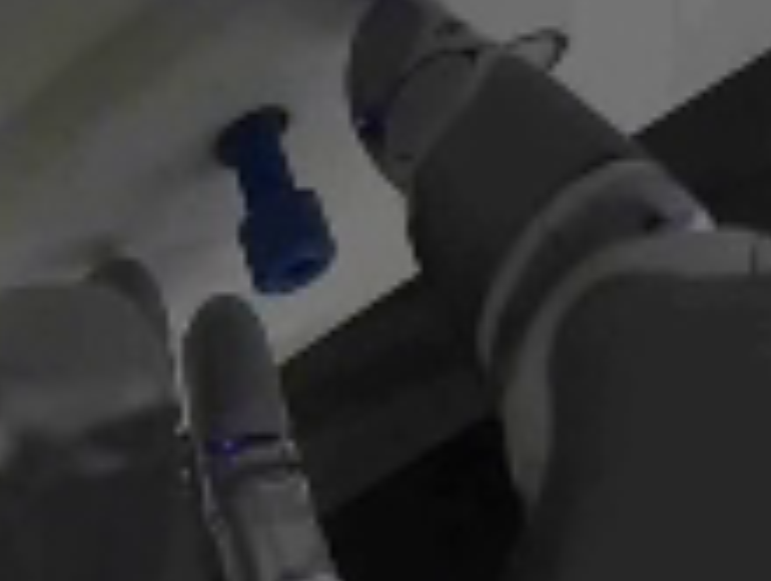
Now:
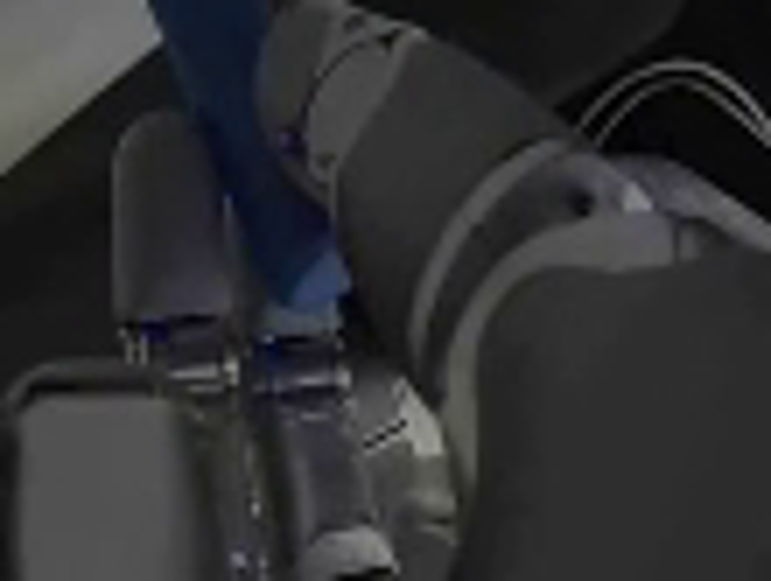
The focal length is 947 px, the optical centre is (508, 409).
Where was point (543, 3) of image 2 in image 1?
[732, 199]
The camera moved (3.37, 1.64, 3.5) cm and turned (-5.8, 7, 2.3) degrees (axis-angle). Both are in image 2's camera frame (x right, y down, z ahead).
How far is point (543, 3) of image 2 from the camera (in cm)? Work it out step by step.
Match in image 1: (732, 199)
Lens distortion: too large to triangulate
Depth by eye ≈ 40.5 cm
